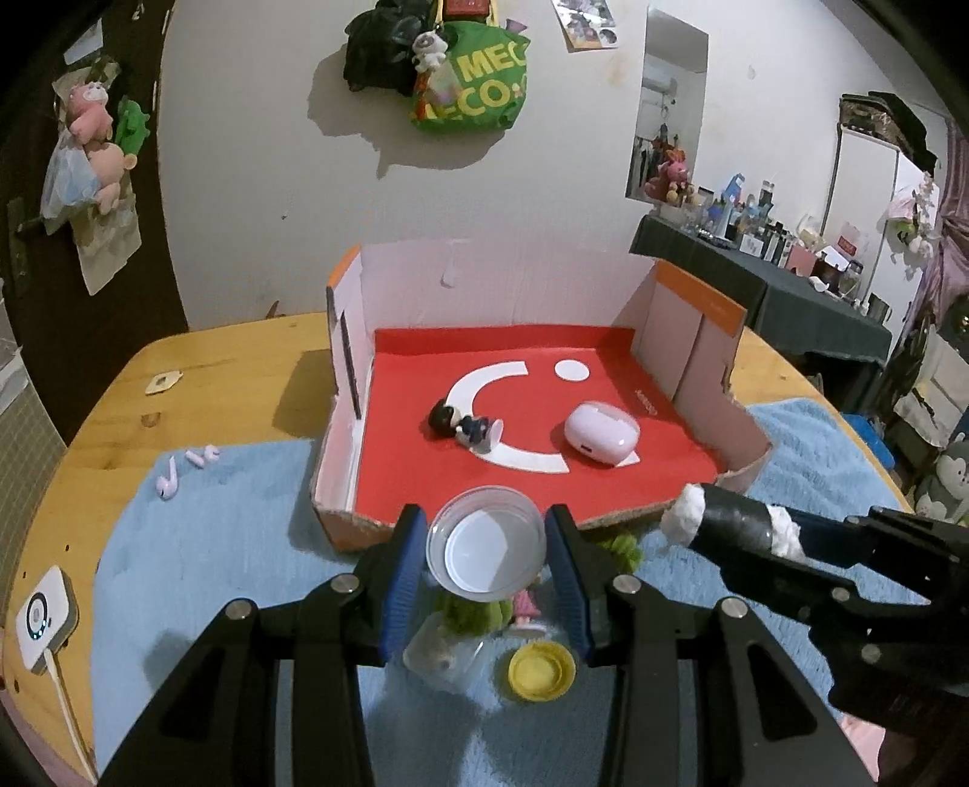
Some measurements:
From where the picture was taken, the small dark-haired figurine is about 25.1cm away.
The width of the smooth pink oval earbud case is 5.0cm.
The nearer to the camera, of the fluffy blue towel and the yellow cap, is the yellow cap.
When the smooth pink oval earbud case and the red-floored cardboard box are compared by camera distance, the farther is the red-floored cardboard box.
